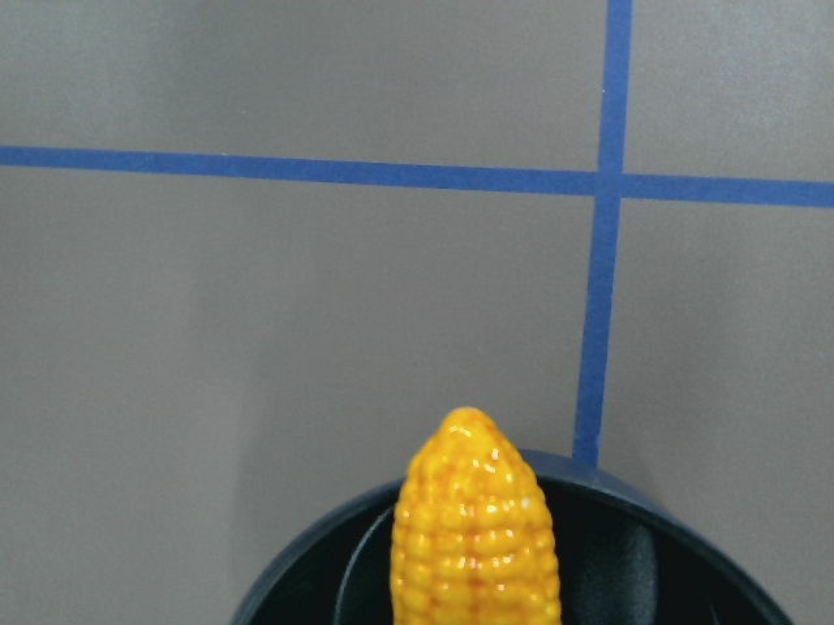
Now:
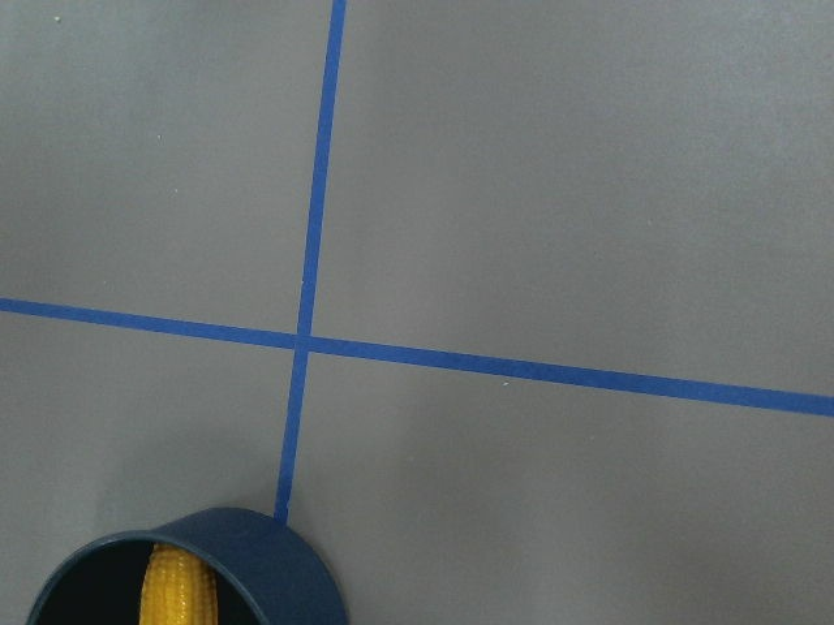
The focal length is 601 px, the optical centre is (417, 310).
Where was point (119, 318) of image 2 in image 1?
[273, 166]
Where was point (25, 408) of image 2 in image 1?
[104, 316]
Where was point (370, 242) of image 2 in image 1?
[723, 24]
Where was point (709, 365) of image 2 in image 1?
out of view
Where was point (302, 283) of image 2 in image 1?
[605, 92]
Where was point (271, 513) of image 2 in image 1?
[569, 454]
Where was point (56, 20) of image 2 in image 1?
out of view
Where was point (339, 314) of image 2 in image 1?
[673, 136]
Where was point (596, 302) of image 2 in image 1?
out of view
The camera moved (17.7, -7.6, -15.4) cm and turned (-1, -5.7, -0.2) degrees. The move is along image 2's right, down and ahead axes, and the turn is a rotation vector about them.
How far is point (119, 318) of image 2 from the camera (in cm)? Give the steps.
Same point in image 1: (273, 166)
Lens distortion: small
With the camera's turn undone = (273, 166) rotated by (1, 5.7, 0.2) degrees = (335, 157)
Shift in x = 335 - 119 = 216 px
Pixels from centre = 335 - 417 = -82 px
Depth = (focal length · move right - pixels from centre · move ahead) / shift = (601 · 17.7 - (-82) · (-15.4)) / 216 = (10637.7 - 1262.8) / 216 = 9374.9 / 216 = 43.4 cm
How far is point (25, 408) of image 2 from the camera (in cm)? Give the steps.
Same point in image 1: (104, 316)
Lens distortion: small
With the camera's turn undone = (104, 316) rotated by (1, 5.7, 0.2) degrees = (176, 305)
Shift in x = 176 - 25 = 151 px
Pixels from centre = 176 - 417 = -241 px
Depth = (focal length · move right - pixels from centre · move ahead) / shift = (601 · 17.7 - (-241) · (-15.4)) / 151 = (10637.7 - 3711.4) / 151 = 6926.3 / 151 = 45.9 cm
